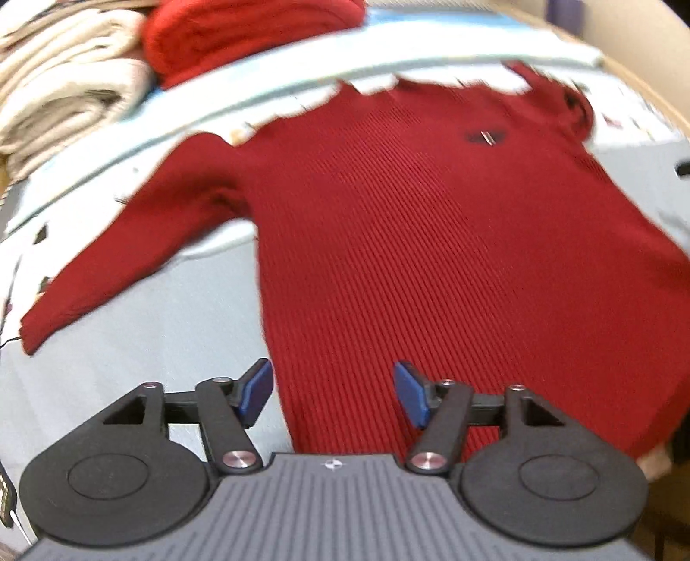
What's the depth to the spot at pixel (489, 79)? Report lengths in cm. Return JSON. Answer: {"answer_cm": 39.8}
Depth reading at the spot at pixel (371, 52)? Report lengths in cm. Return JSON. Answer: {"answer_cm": 47.9}
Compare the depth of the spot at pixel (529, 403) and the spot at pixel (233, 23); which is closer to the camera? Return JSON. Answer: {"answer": "spot at pixel (529, 403)"}
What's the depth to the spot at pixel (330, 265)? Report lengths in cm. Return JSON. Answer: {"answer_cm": 23.3}
